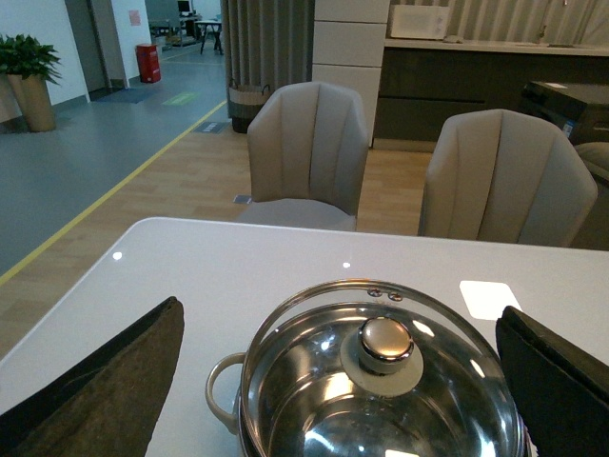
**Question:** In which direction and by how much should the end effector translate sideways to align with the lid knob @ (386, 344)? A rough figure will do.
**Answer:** Relative to the jaws, the side-to-side position of the lid knob @ (386, 344) is 0.06 m right.

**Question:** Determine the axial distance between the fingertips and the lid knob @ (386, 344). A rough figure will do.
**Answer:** The gripper's remaining advance to be level with the lid knob @ (386, 344) is 0.14 m.

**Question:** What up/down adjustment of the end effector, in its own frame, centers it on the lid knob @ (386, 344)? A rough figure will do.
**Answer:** Seen from the wrist camera, the lid knob @ (386, 344) sits off the gripper axis vertically, at 0.16 m down.

